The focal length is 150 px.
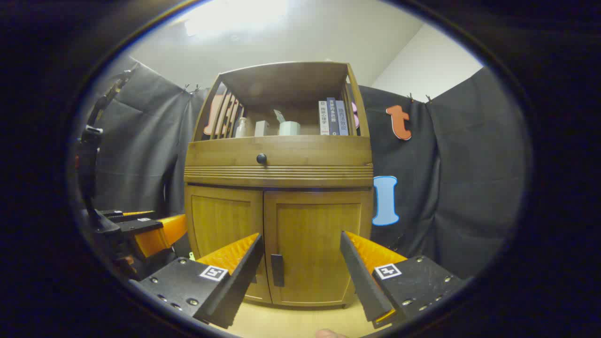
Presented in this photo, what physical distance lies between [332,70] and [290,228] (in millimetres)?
736

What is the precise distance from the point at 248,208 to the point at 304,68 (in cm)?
68.3

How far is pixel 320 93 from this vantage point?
27.71 inches

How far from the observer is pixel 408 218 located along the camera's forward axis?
30.62 inches

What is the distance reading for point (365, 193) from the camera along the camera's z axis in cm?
34.8

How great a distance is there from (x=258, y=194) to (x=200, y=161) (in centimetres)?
21.7

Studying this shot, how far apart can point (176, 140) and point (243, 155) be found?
857 millimetres

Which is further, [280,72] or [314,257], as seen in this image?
[280,72]

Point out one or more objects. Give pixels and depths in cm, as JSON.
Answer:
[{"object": "round knob", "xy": [261, 158], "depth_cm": 35.3}]

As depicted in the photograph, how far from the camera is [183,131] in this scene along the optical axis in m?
0.821

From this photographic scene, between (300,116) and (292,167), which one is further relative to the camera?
(300,116)

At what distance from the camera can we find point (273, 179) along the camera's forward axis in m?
0.357

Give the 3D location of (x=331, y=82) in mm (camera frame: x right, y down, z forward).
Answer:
(148, -506, 615)

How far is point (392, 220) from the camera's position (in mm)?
739

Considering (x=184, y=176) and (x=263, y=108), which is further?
(x=263, y=108)

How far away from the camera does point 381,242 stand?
787 millimetres

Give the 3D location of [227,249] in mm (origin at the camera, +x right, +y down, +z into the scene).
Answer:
(-65, 78, 105)

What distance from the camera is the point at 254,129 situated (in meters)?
0.779
